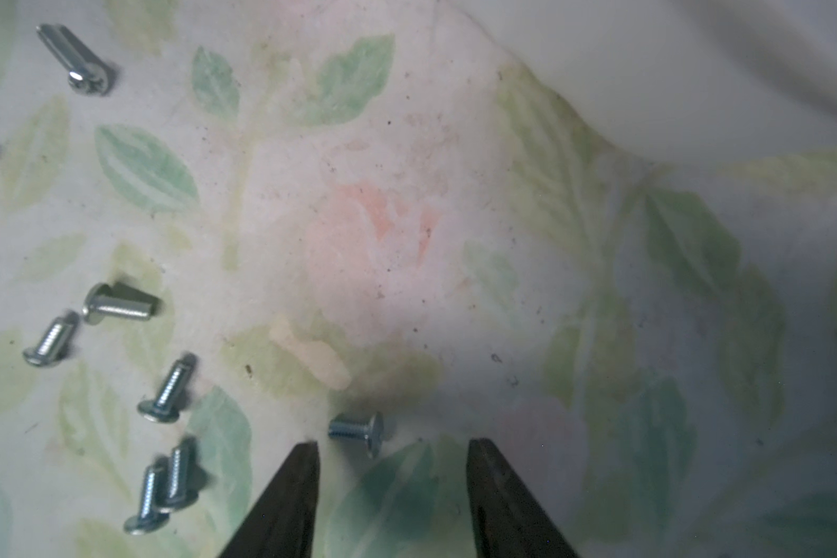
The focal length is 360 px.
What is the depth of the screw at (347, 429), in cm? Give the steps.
Real size ≈ 1.6 cm
Edge pixels: (329, 426), (381, 436)
Size in the image = √((381 − 329)² + (436 − 426)²) = 53 px
Depth = focal length × real size / size in the image = 360 × 1.6 / 53 = 10.9 cm
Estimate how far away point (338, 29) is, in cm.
11.0
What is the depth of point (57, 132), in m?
0.112
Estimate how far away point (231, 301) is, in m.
0.112
